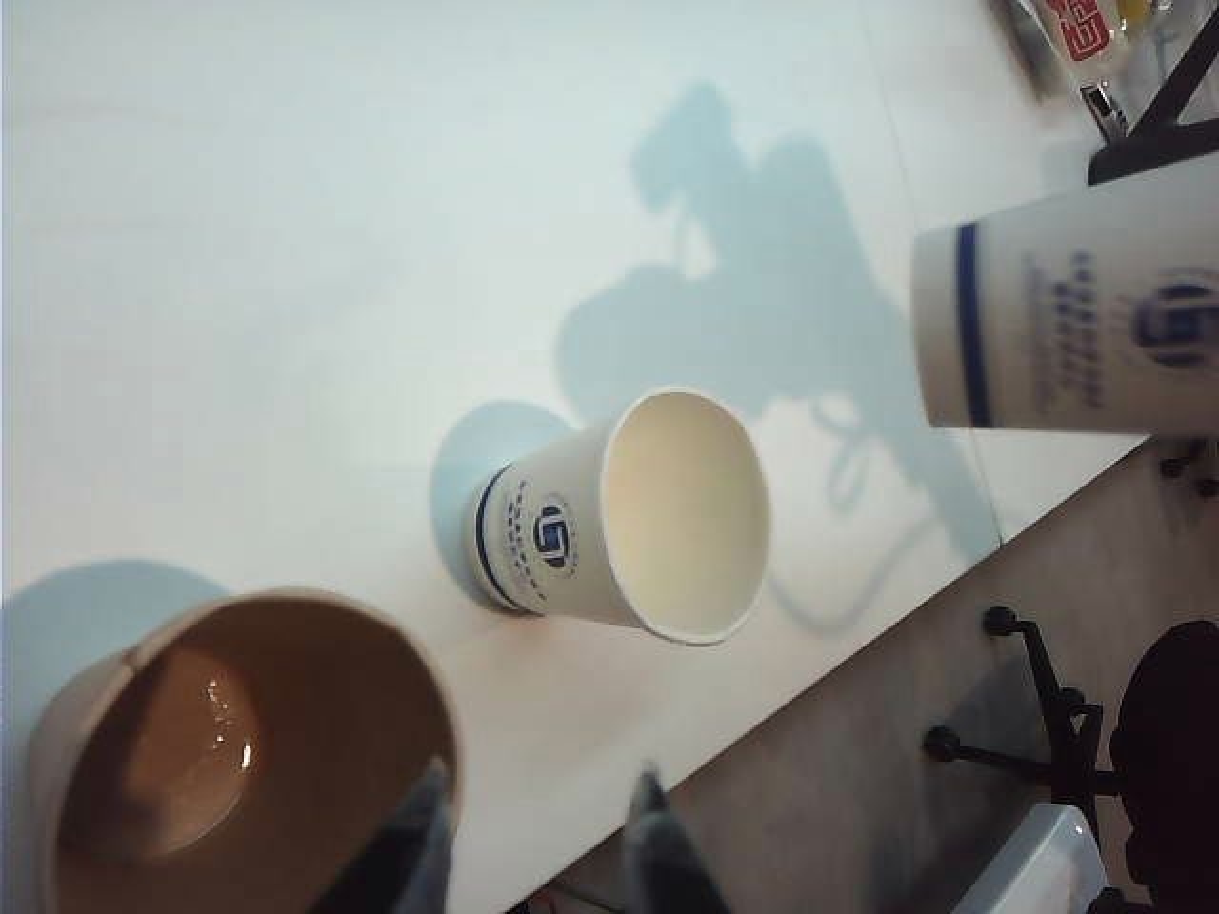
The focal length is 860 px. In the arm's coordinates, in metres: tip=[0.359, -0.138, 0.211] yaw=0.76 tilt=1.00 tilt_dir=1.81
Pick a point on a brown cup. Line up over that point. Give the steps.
Brown cup: at (229, 751)
Where the gripper would land: (168, 759)
Offset right in the picture ~ 0.015 m
Offset up in the picture ~ 0.002 m
Picture right, in the arm's axes = (cos(yaw), sin(yaw)) = (cos(0.76), sin(0.76)) = (0.725, 0.689)
Picture up, in the arm's axes = (-sin(yaw), cos(yaw)) = (-0.689, 0.725)
Move = offset right * picture right + offset up * picture up = 0.015 * (0.725, 0.689) + 0.002 * (-0.689, 0.725) = (0.009, 0.012) m
New position = tip + move = (0.359, -0.138) + (0.009, 0.012) = (0.368, -0.126) m
Distance to move = sqrt(0.009**2 + 0.012**2) = 0.015 m
Lined up before moving (within 0.02 m)? 0.015 < 0.02, so yes
